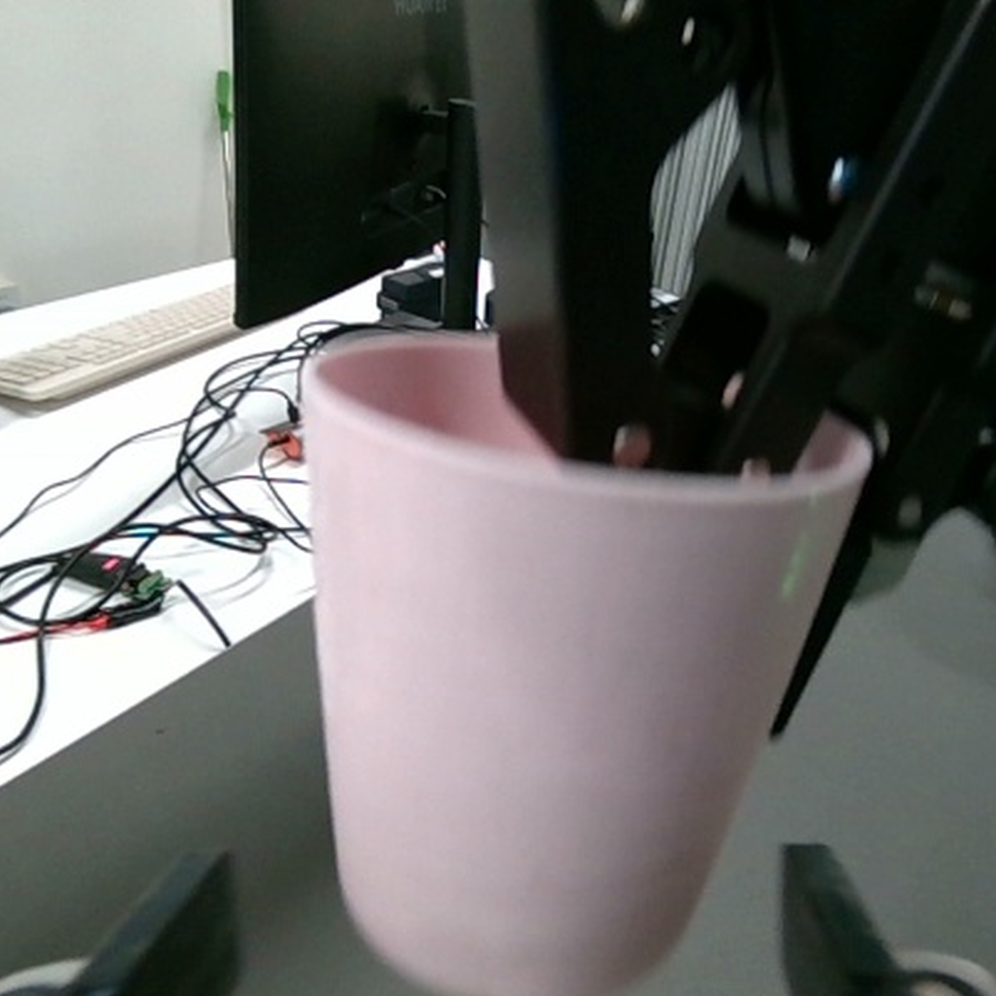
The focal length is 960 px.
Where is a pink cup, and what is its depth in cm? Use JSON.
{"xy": [561, 642], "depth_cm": 12.8}
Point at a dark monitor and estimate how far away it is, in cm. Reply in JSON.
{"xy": [353, 85], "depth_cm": 88.6}
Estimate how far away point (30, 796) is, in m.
0.595
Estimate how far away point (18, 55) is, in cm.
202.5
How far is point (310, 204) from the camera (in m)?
0.893
